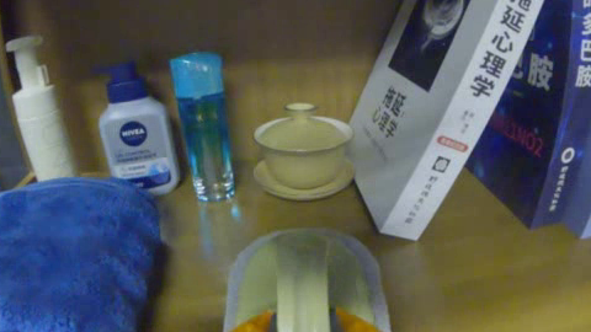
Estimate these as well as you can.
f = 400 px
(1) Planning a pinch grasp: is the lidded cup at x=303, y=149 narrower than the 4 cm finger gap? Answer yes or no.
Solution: No
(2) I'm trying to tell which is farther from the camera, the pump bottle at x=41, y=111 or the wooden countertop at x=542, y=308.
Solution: The pump bottle
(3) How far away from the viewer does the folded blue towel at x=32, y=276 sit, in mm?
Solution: 167 mm
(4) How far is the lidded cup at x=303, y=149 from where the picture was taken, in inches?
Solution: 12.2 in
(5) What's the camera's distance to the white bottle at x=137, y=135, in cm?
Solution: 32.7 cm
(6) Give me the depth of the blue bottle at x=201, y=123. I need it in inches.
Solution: 12.4 in
